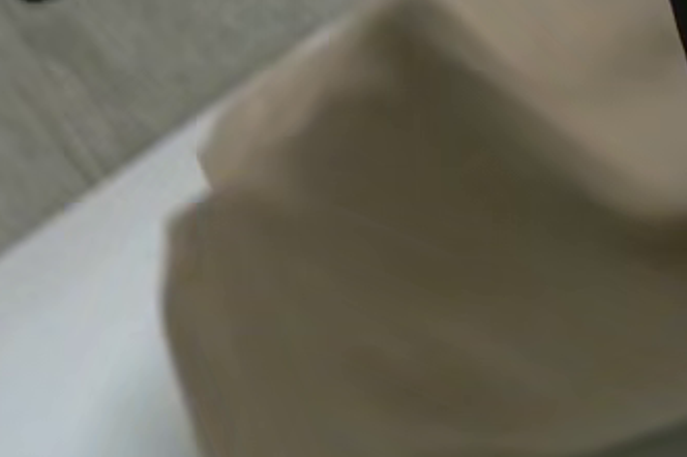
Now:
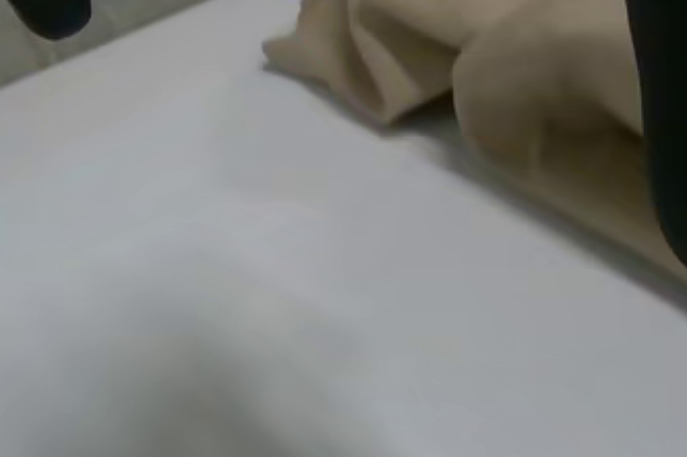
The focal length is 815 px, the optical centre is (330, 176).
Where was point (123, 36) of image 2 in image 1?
[164, 139]
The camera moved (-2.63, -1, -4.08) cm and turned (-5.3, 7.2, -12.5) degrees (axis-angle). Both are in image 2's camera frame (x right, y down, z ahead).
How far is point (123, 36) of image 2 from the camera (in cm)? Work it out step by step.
Same point in image 1: (164, 139)
Lens distortion: small
With the camera's turn undone = (164, 139) rotated by (5.3, -7.2, 12.5) degrees = (73, 13)
Parallax in x = 73 - 123 = -50 px
Pixels from centre = 73 - 330 = -257 px
Depth = (focal length * move right - pixels from centre * move ahead) / parallax = (815 * (-2.63) - (-257) * (-4.08)) / (-50) = (-2143.45 - 1048.56) / (-50) = -3192.01 / (-50) = 63.8 cm
